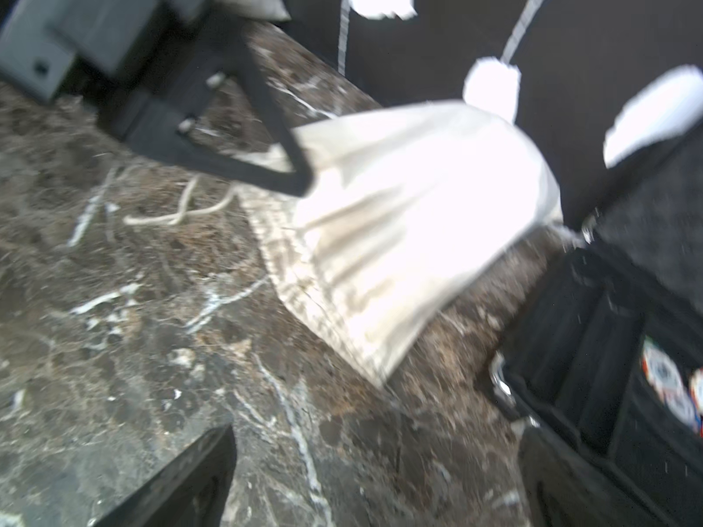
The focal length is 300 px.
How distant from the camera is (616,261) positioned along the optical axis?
0.290 meters

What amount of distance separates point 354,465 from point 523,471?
0.431 feet

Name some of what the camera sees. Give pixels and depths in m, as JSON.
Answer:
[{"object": "loose drawstring", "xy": [179, 214], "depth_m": 0.274}]

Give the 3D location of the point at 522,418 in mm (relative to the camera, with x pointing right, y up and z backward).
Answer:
(121, -102, -197)

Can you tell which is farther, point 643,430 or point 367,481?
point 643,430

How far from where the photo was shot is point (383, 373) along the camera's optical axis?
22.4cm

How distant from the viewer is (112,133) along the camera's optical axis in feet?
0.376

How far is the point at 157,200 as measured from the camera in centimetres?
27.8

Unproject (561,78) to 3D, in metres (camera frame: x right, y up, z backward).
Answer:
(0.231, 0.189, -0.310)

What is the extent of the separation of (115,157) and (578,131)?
483mm

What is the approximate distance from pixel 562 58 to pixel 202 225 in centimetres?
39.5

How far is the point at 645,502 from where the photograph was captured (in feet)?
0.556

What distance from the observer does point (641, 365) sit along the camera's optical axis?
252 millimetres

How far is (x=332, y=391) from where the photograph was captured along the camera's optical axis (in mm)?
214

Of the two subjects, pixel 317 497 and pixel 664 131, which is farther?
pixel 664 131

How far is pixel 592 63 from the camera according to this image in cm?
28.7

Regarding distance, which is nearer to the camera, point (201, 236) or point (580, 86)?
point (201, 236)

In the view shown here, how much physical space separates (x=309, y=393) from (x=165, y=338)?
10.6 centimetres
